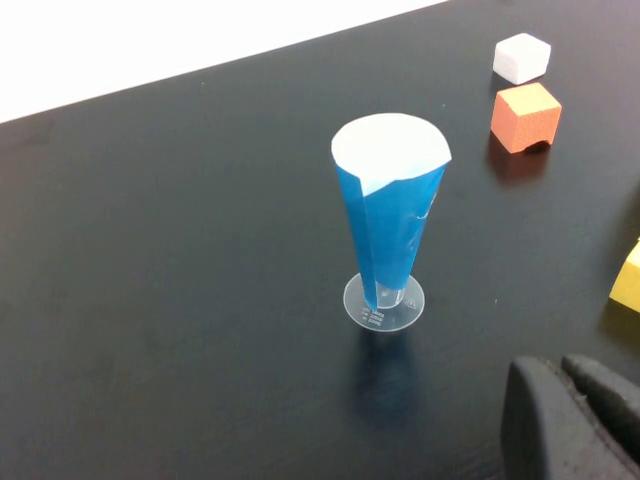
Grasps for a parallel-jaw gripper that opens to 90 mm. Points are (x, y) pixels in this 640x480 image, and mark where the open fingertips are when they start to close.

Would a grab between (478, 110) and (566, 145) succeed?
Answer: Yes

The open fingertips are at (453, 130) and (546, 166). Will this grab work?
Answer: No

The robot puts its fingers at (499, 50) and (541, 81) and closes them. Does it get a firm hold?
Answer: Yes

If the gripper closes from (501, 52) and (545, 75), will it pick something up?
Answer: Yes

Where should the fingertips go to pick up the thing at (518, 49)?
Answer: [[490, 56], [534, 81]]

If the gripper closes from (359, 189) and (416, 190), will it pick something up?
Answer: No

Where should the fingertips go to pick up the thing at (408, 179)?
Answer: [[312, 186], [465, 192]]

